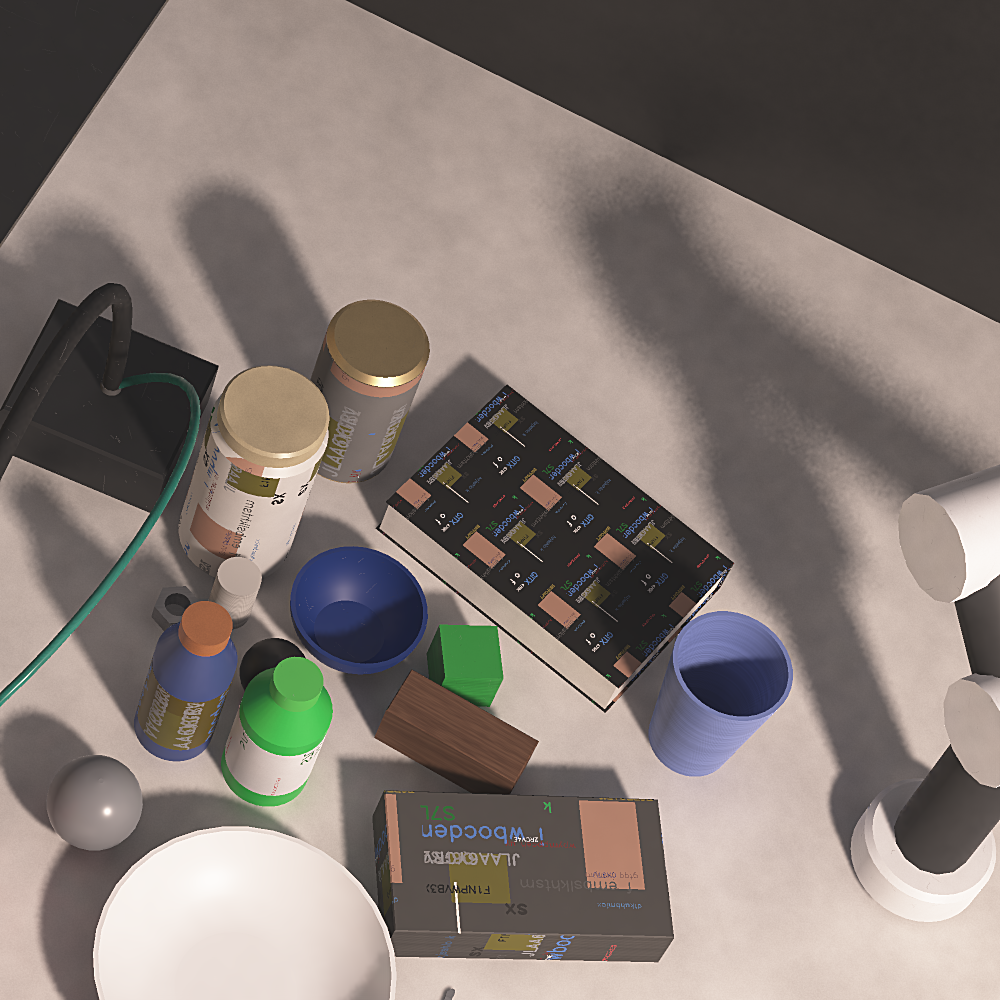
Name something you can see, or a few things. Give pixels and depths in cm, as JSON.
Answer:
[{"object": "nut", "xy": [169, 598], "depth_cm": 210.9}, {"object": "ball", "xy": [94, 802], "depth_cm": 197.2}]

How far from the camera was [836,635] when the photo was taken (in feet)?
7.293

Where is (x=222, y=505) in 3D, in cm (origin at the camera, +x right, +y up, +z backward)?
(-17.0, -0.3, -206.4)

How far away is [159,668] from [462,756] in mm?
203

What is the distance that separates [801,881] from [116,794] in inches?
17.41

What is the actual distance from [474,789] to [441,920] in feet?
0.373

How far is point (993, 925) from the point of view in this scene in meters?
2.134

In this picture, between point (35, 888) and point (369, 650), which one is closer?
point (35, 888)

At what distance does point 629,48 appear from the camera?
7.666 feet

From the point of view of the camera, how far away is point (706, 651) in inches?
83.49

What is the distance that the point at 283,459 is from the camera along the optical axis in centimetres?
201.6

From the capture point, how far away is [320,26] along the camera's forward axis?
2395 mm

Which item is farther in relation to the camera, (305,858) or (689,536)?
(689,536)

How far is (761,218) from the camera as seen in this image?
2.397m

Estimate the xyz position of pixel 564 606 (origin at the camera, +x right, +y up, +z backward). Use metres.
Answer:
(0.041, -0.068, -2.145)

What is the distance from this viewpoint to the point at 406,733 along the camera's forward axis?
2079 millimetres

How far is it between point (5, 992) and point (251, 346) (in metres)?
0.493
